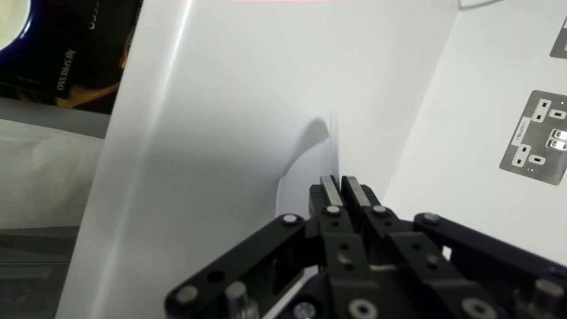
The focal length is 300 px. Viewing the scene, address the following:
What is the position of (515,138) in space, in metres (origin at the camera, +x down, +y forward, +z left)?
(-0.036, 0.535, -0.418)

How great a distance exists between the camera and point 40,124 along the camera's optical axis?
0.27 m

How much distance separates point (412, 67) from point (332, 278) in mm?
462

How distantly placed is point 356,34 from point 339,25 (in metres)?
0.04

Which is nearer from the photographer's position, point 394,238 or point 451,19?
point 394,238

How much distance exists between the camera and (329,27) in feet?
0.76

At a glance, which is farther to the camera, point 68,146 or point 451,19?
point 451,19

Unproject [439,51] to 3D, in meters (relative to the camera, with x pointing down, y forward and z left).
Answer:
(-0.204, 0.573, -0.304)

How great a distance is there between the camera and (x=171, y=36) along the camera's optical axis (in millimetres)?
138

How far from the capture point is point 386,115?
0.44m

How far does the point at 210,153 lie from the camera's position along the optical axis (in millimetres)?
175

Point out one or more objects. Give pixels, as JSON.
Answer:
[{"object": "white bowl", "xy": [303, 180]}]

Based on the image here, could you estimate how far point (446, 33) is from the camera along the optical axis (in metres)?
0.56

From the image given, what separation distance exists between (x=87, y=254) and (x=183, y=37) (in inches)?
4.78

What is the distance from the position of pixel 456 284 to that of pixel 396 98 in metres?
0.41

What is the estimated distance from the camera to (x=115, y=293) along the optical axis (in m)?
0.16

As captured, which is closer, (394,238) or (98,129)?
(394,238)

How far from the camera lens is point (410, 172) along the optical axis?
2.031ft
